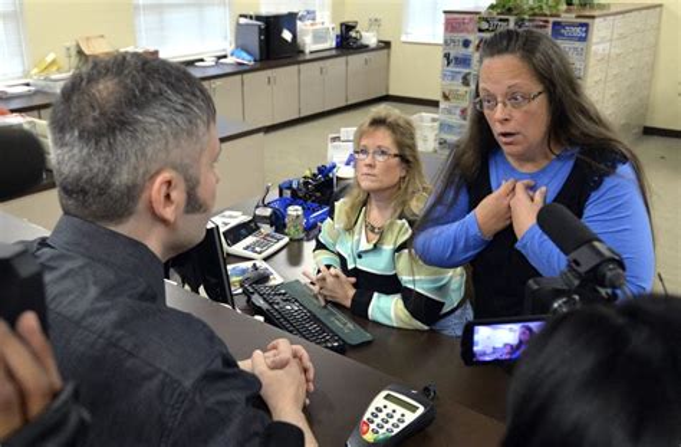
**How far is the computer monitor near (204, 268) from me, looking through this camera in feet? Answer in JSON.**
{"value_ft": 9.6}

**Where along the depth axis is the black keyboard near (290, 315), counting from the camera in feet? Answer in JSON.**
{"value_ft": 10.2}

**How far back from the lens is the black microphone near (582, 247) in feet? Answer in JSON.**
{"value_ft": 6.3}

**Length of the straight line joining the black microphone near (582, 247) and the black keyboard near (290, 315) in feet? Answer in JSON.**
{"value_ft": 4.5}

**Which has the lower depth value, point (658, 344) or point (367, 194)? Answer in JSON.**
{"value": "point (658, 344)"}

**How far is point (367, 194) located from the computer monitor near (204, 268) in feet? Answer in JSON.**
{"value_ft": 2.5}

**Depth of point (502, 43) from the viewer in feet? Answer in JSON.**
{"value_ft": 9.6}

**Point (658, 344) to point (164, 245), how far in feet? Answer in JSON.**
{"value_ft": 3.6}

